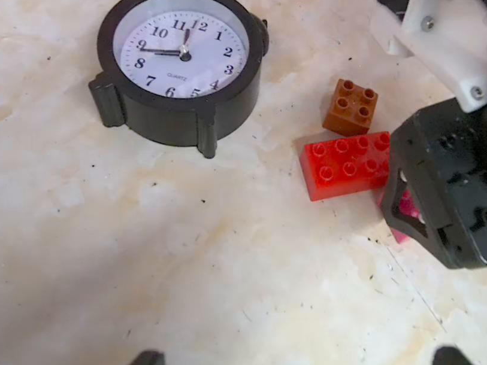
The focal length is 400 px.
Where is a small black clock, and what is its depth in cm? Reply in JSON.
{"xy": [184, 44], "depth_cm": 27.8}
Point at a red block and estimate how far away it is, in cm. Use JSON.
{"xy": [348, 164], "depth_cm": 26.2}
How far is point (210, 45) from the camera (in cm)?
28.3
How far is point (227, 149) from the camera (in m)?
0.28
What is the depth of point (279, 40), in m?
0.33
